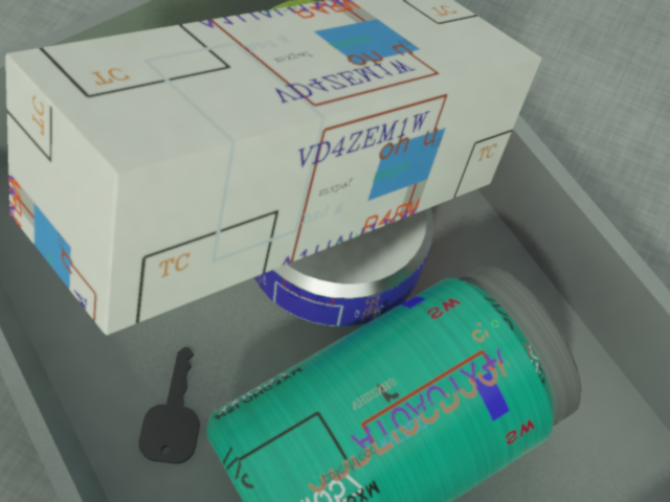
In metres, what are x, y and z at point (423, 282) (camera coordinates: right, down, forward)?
(0.046, 0.017, 0.456)

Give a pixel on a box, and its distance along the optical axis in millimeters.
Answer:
[249, 141], 278 millimeters

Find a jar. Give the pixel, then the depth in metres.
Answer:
[406,401], 0.341 metres

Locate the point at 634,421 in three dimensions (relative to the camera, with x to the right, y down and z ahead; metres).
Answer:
(0.146, 0.083, 0.423)

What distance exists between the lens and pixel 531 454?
416mm

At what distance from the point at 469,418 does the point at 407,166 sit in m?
0.104

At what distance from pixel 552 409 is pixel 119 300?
186 millimetres

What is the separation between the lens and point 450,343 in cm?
35.2

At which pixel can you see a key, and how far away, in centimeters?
(172, 420), 42.0 centimeters

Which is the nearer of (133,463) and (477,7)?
(133,463)

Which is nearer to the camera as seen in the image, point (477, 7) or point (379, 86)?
point (379, 86)

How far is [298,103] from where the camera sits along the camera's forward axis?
299 mm

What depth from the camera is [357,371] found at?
1.148 feet

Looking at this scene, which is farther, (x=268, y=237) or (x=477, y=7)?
(x=477, y=7)

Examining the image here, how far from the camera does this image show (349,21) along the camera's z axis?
0.356 meters

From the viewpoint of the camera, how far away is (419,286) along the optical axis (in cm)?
45.5

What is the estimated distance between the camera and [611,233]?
38.7 centimetres

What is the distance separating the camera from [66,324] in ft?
1.460

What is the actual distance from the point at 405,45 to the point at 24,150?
0.153 meters
